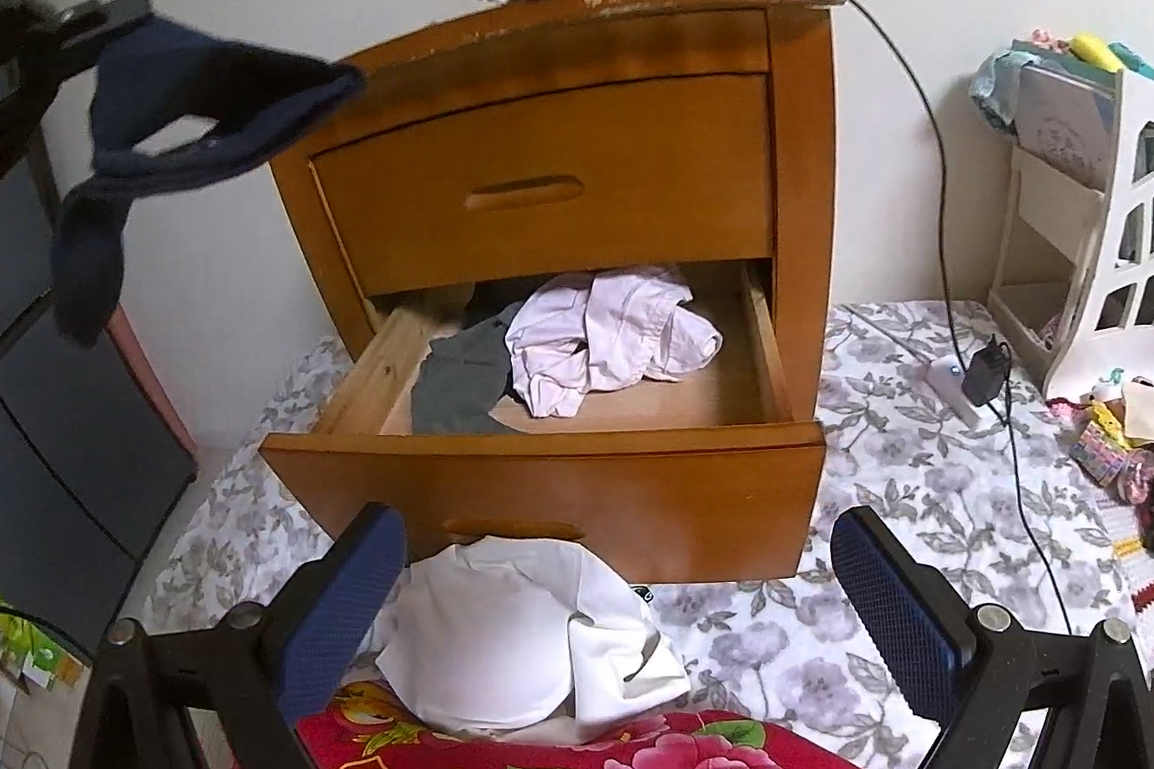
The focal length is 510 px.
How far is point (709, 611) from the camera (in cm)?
43.5
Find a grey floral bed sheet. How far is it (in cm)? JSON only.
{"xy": [898, 478], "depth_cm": 50.7}
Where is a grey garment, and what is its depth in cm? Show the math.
Pixel: (463, 386)
Edge pixels: (420, 369), (511, 368)
Apparent size = √((511 - 420)² + (369 - 368)²) = 91 px
Real size ≈ 8.2 cm
Distance = focal length · real size / apparent size = 510 · 8.2 / 91 = 46.0 cm
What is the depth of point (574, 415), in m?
0.43
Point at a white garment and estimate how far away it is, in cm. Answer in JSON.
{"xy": [522, 645], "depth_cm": 29.2}
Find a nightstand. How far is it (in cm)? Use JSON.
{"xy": [572, 185], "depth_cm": 38.0}
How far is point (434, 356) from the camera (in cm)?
45.1
